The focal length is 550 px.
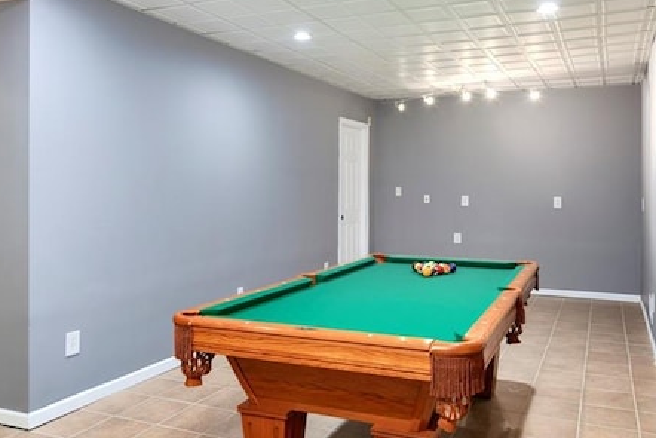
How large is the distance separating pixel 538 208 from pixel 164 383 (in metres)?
4.43

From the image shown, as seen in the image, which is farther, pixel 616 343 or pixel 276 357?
pixel 616 343

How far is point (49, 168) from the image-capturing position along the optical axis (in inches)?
120

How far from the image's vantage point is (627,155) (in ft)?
18.6

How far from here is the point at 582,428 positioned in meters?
2.70

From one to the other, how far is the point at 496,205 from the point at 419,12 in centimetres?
339

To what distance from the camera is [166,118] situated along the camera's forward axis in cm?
380

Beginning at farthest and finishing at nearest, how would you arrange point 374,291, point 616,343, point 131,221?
point 616,343 → point 131,221 → point 374,291

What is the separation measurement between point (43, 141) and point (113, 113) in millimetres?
502

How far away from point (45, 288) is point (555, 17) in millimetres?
3414

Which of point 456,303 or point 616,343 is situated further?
point 616,343

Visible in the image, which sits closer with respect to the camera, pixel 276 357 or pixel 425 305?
pixel 276 357

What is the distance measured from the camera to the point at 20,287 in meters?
2.97

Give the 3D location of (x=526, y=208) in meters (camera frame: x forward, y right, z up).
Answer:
(6.18, 2.28, 0.12)

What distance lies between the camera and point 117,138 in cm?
345

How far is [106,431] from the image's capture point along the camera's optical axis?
2.88 m

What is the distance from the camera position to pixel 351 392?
6.19 ft

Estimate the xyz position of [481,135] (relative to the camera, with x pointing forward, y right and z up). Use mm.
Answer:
(6374, 1805, 972)

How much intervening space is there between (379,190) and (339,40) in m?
3.02

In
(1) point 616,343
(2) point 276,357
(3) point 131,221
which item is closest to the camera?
(2) point 276,357

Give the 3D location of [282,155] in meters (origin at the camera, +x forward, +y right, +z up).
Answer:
(5.07, -0.40, 0.57)

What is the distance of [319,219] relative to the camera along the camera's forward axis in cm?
571

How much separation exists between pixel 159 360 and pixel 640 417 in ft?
9.71
